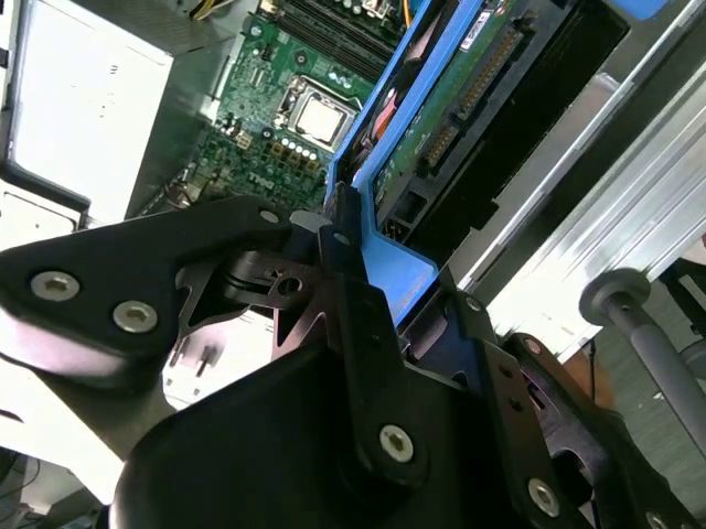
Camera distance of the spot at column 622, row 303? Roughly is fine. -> approximately 50 centimetres
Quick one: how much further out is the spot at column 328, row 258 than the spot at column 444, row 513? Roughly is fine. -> approximately 4 centimetres
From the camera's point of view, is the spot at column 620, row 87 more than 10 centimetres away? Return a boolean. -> true
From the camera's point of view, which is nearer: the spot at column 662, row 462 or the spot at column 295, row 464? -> the spot at column 295, row 464
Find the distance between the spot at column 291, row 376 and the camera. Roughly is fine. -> approximately 8 centimetres
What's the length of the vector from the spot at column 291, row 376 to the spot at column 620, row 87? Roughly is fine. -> approximately 27 centimetres
